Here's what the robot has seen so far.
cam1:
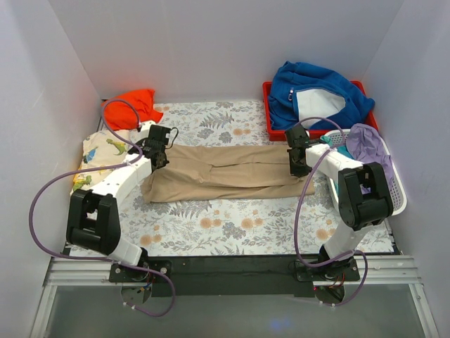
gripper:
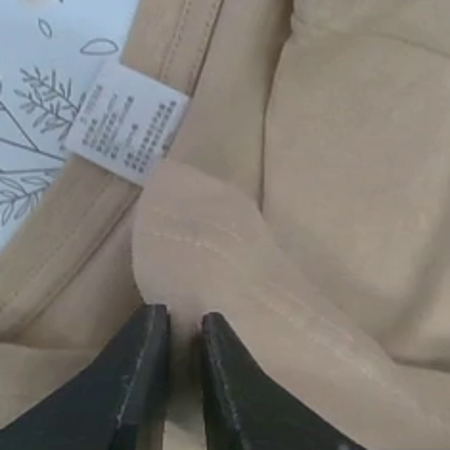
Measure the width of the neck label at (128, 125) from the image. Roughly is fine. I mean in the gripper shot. 3cm.
